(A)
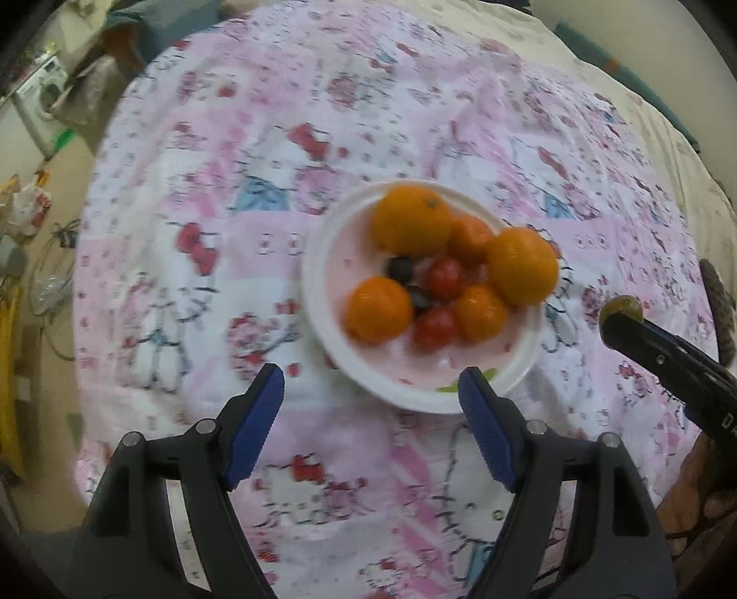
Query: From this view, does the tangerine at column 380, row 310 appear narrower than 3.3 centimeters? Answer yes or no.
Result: No.
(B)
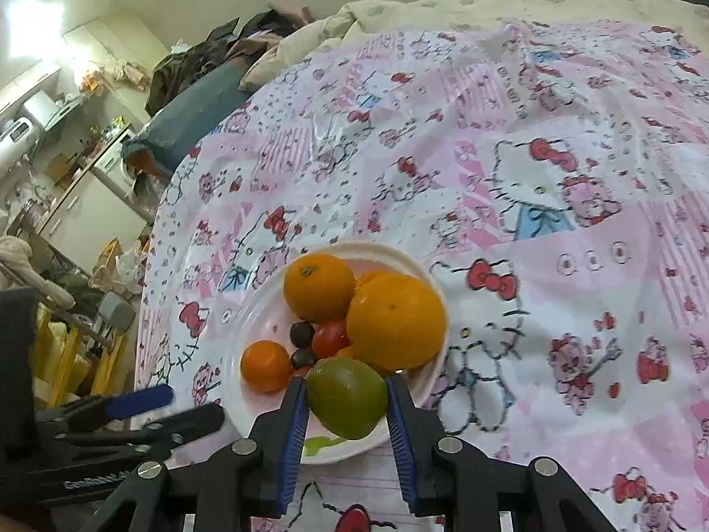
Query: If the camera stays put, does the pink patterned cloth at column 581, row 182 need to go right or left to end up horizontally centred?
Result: Left.
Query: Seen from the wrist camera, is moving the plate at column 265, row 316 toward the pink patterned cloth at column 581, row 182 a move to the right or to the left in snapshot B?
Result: Right.
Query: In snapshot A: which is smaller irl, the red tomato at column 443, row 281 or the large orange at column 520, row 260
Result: The red tomato.
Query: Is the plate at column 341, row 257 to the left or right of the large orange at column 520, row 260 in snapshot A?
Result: Left.
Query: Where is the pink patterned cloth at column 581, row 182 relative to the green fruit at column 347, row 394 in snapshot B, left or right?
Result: Right.
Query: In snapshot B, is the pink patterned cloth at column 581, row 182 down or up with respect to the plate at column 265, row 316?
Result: Up.
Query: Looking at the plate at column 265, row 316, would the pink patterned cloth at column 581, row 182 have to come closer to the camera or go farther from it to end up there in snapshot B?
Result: Farther.
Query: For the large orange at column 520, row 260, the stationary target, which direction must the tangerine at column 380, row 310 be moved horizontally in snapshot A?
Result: Right.
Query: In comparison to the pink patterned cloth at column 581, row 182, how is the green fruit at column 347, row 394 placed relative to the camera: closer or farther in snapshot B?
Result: Closer.
